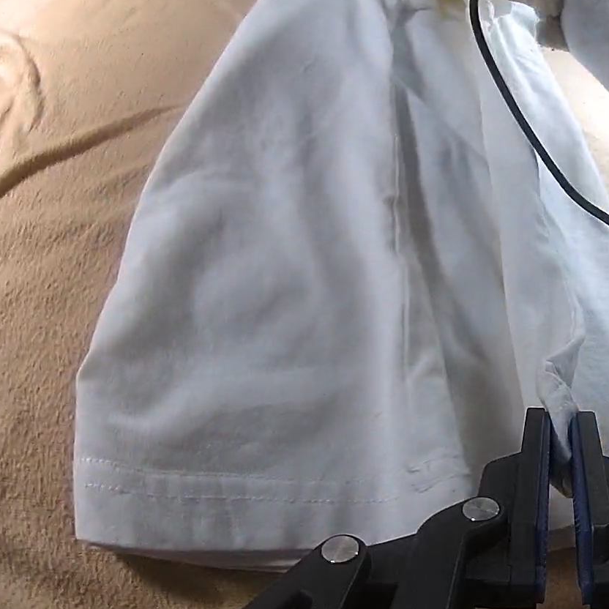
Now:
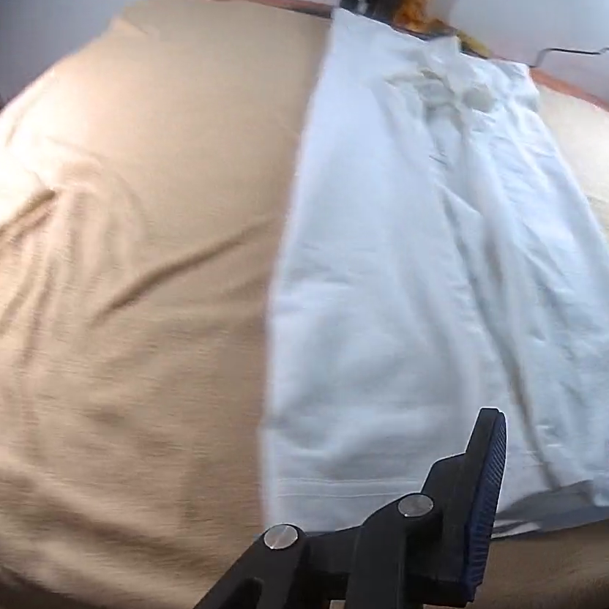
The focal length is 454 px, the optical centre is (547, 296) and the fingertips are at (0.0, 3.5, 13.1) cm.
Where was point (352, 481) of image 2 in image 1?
[184, 473]
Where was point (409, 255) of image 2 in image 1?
[332, 156]
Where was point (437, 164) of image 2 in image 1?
[401, 64]
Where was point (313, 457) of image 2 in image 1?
[131, 430]
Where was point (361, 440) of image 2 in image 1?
[208, 410]
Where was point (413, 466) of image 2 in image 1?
[277, 457]
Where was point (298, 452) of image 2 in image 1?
[112, 419]
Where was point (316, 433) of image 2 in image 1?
[143, 393]
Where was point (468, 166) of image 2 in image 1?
[441, 71]
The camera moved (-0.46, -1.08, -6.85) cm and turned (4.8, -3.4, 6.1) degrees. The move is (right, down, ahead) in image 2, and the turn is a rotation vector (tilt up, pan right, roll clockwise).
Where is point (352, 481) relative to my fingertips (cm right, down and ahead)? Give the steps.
Same point in image 1: (184, 473)
Lens distortion: too large to triangulate
Estimated depth ≈ 14.2 cm
Right of the camera ≈ -7.0 cm
Down from the camera ≈ 6.6 cm
Offset = (right, down, depth) - fingertips = (-7.0, 6.6, 14.2) - (0.0, 3.5, 13.1) = (-7.0, 3.1, 1.1) cm
Is that point where the fingertips would close? no
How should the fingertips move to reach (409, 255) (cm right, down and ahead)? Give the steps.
Same point in image 1: (332, 156)
Lens distortion: too large to triangulate
Estimated depth ≈ 23.6 cm
Right of the camera ≈ -7.4 cm
Down from the camera ≈ -2.2 cm
Offset = (right, down, depth) - fingertips = (-7.4, -2.2, 23.6) - (0.0, 3.5, 13.1) = (-7.4, -5.7, 10.5) cm
Is that point where the fingertips would close? no
